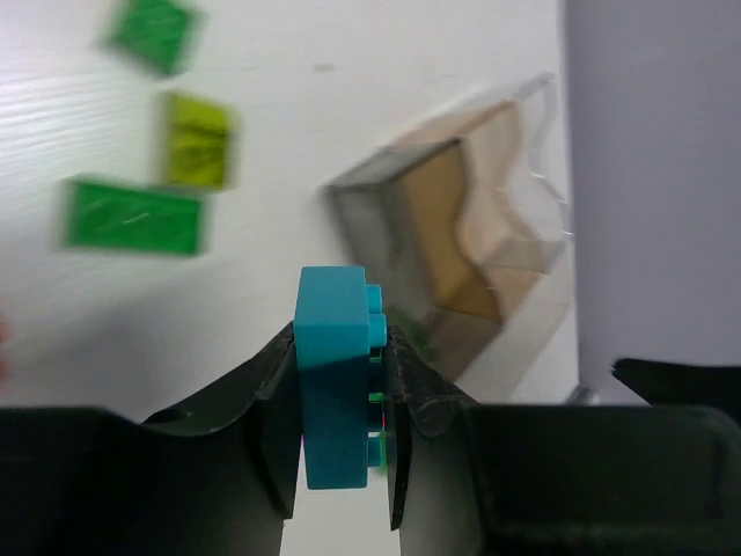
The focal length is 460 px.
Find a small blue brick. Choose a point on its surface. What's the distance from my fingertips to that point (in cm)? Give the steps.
Where the fingertips would meet: at (345, 333), depth ≈ 14.9 cm
Small blue brick: at (338, 323), depth ≈ 11.4 cm
Ahead = object depth - fingertip depth = 11.4 - 14.9 = -3.5 cm
Right of the fingertips ≈ 0.0 cm
Down from the fingertips ≈ -0.6 cm
Straight-line distance = √(ahead² + right² + down²) = √((-3.5)² + 0.0² + (-0.6)²) = 3.6 cm
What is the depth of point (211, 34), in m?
0.25
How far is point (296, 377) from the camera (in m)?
0.12
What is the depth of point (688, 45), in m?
0.50
